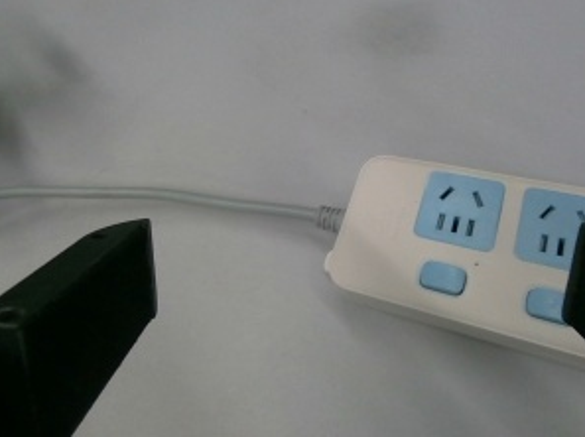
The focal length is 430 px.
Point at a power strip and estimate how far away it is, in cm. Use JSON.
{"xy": [452, 252], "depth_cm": 18.2}
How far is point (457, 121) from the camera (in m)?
0.242
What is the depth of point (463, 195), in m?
0.192
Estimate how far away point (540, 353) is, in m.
0.167
